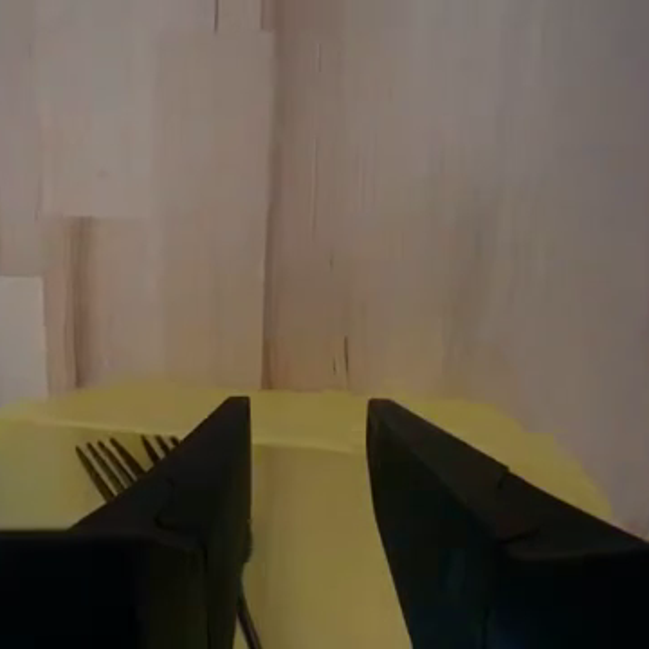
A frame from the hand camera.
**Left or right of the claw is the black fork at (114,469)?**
left

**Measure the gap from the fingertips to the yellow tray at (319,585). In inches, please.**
approximately 5.9 inches

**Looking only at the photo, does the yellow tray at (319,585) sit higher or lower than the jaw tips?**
lower

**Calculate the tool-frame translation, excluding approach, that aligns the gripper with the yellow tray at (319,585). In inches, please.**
0.4 inches to the right / 4.7 inches down

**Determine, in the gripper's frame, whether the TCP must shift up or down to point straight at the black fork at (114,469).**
down

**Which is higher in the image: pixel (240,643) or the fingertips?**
the fingertips

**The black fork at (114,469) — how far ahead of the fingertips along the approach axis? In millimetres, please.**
approximately 102 millimetres

